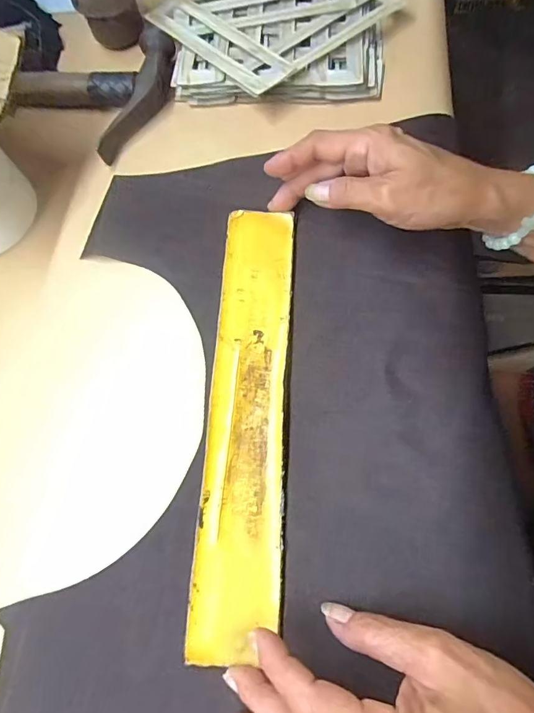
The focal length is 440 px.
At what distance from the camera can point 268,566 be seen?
0.777 ft

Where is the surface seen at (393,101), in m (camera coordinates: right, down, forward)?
(0.100, -0.201, 0.335)

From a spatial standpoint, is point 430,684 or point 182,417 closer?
point 430,684

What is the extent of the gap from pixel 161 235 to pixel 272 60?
16.8 cm

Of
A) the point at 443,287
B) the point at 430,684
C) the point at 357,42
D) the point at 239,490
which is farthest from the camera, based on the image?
the point at 357,42

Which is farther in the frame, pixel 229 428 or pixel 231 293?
pixel 231 293

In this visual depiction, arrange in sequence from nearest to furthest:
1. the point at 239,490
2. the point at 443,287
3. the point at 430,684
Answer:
the point at 430,684
the point at 239,490
the point at 443,287

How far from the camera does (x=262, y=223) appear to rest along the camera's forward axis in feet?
1.008

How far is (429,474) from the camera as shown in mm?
244

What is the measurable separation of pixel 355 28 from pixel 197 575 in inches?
16.22

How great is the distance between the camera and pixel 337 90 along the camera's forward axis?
1.100 ft

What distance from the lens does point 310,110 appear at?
1.133 feet

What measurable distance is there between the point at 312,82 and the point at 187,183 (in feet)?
0.423

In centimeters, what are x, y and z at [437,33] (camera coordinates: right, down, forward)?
(14.9, -28.3, 36.9)

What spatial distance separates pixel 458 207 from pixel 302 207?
0.346ft

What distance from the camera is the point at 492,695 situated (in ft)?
0.567

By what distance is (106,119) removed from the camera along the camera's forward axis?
14.25 inches

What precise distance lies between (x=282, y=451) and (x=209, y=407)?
52mm

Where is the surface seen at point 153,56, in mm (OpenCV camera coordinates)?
(-95, -251, 357)

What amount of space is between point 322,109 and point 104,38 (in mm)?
210

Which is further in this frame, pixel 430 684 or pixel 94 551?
pixel 94 551

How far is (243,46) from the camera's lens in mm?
350

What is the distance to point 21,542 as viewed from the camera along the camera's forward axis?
28.7cm
